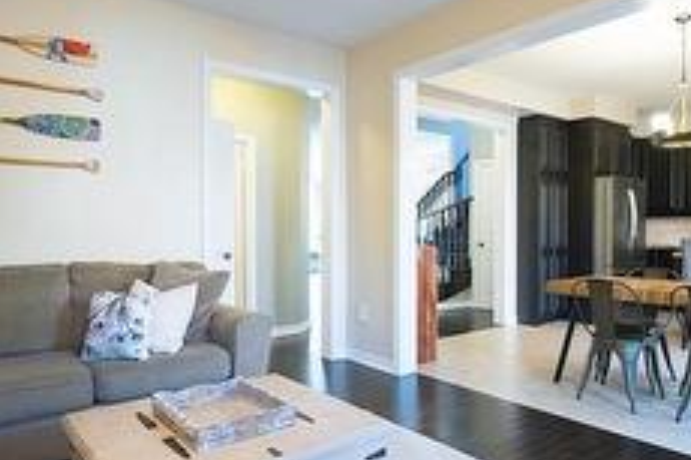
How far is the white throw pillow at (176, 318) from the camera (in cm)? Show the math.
Edges: (178, 286), (167, 355)
Actual span ≈ 36.0 cm
Span in pixels = √((178 − 167)² + (355 − 286)²) = 70 px
Focal length ≈ 520 px
Distance = focal length × actual span / span in pixels = 520 × 36.0 / 70 = 267.4 cm
